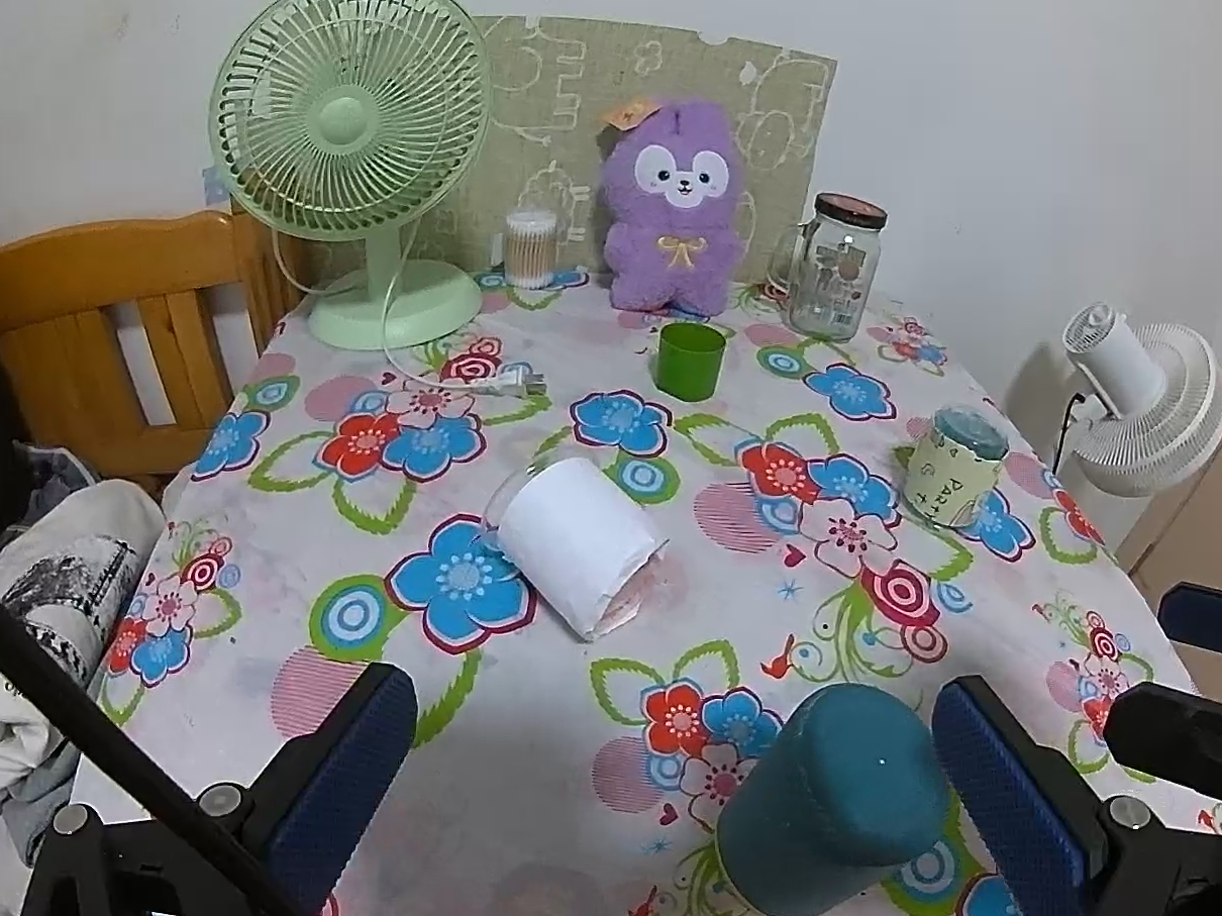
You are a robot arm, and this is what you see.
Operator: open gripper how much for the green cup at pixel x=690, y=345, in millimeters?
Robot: 49 millimeters.
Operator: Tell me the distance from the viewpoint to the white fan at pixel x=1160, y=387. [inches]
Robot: 26.3 inches.
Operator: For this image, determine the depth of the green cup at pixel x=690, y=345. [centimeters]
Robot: 50.4 centimeters.
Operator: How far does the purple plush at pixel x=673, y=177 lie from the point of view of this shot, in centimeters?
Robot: 53.9 centimeters.
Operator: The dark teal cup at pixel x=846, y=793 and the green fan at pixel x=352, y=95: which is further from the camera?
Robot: The green fan.
